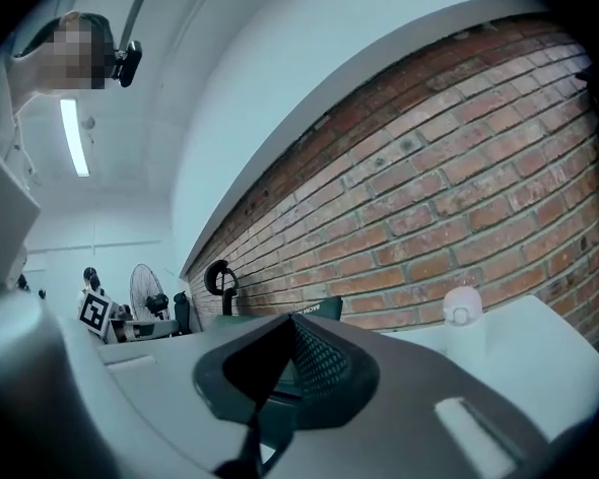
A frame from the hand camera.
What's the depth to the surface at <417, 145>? I'd estimate 29.3 centimetres.
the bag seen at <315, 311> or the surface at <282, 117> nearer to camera The bag seen at <315, 311>, I think.
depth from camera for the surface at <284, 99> Roughly 37.5 centimetres from the viewpoint.
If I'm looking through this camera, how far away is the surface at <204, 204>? Maybe 85.7 centimetres.
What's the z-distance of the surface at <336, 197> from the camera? It's roughly 45.5 centimetres from the lens.
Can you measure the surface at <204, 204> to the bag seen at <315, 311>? Around 95.4 centimetres.
